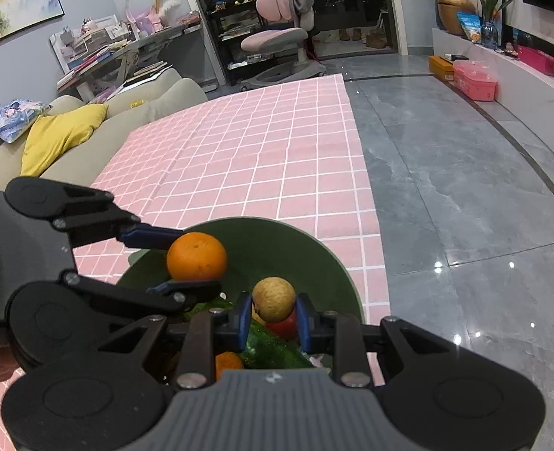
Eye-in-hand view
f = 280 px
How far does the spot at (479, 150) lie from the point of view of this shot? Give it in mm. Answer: 918
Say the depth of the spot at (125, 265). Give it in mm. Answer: 339
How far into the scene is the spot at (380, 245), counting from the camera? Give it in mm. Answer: 262
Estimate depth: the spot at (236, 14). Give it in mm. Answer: 1895
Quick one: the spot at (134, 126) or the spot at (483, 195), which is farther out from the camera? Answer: spot at (134, 126)
